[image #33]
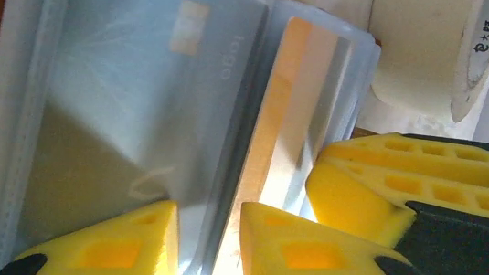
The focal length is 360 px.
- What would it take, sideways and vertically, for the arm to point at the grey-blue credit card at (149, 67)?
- 0.5 in to the left, 1.7 in up
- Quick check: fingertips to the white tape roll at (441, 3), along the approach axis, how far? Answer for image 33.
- 2.7 in
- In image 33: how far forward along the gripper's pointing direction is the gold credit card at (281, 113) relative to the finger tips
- 0.8 in
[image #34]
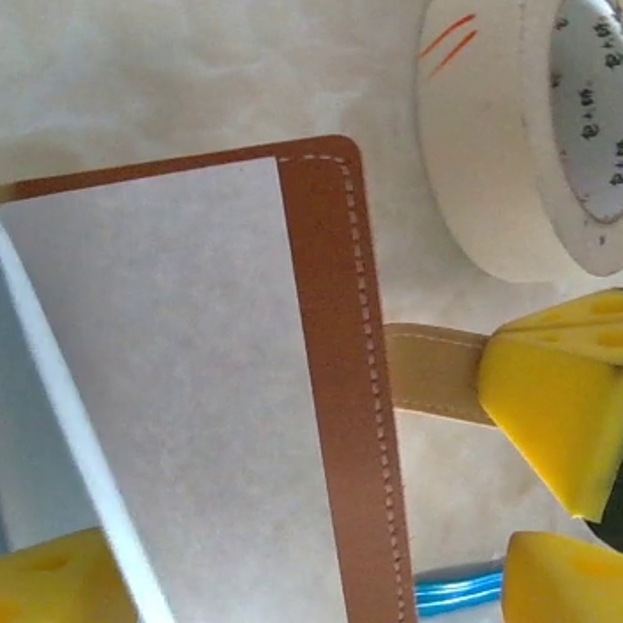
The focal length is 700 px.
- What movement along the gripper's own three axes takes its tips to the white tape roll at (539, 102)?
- 2.5 in to the right, 1.5 in up, 5.5 in forward
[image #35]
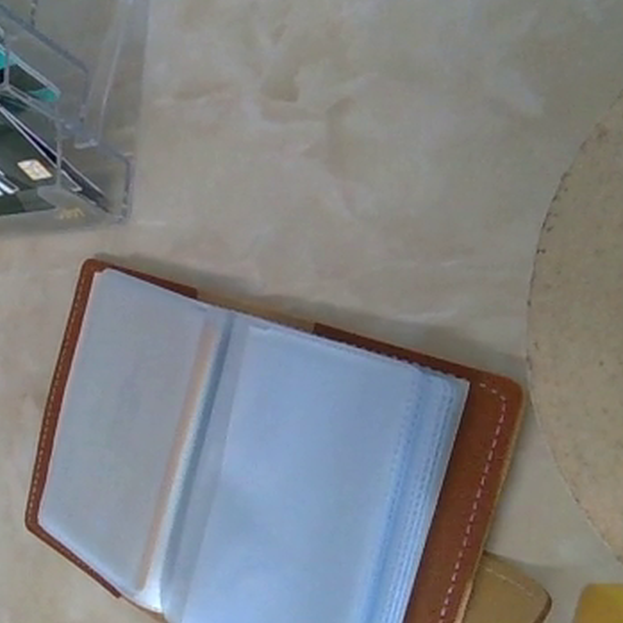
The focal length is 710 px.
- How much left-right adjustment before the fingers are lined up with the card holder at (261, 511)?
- 0.4 in to the right
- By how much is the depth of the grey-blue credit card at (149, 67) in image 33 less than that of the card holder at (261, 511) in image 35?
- 4.6 in
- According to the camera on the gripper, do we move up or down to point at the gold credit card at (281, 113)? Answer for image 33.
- Up
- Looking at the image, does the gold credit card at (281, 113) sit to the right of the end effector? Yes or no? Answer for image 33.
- Yes
